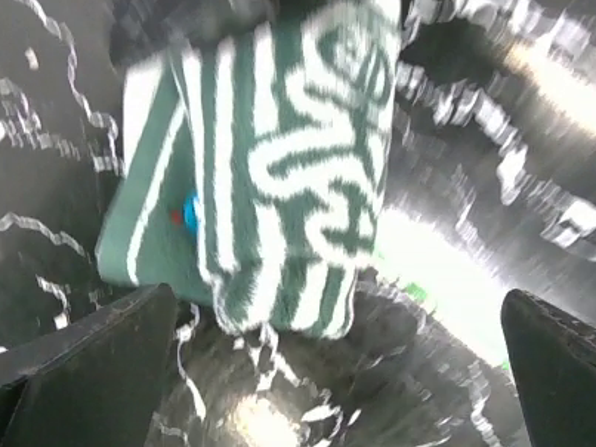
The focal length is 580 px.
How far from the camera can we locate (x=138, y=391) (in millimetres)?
129

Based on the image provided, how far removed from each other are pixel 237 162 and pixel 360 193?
0.044 m

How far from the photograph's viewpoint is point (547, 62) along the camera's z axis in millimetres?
261

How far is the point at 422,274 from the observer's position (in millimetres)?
260

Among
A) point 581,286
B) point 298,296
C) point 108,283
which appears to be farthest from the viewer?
point 108,283

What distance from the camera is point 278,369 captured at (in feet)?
0.862

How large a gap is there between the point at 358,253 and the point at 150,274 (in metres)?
0.094

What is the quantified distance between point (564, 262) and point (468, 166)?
0.062 metres

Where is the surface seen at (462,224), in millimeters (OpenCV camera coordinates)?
(75, 0, 259)

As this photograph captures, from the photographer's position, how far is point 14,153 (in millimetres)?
283

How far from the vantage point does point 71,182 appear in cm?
27.9

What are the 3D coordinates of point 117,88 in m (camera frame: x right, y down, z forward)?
(-0.085, -0.064, 0.280)

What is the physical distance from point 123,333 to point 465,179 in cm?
18.4

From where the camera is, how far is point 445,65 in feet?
0.871

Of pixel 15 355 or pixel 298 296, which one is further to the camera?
pixel 298 296

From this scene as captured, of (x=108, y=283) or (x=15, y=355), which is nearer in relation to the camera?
(x=15, y=355)

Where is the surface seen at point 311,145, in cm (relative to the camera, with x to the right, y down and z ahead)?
(0.5, -2.6, 19.7)

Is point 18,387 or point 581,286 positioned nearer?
point 18,387

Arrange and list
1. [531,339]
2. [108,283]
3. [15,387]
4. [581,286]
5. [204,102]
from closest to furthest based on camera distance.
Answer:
[15,387] → [531,339] → [204,102] → [581,286] → [108,283]

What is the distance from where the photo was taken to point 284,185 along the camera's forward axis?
194 mm

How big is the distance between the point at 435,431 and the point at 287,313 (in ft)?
0.367

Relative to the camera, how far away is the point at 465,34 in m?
0.266

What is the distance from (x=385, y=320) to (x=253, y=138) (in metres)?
0.110
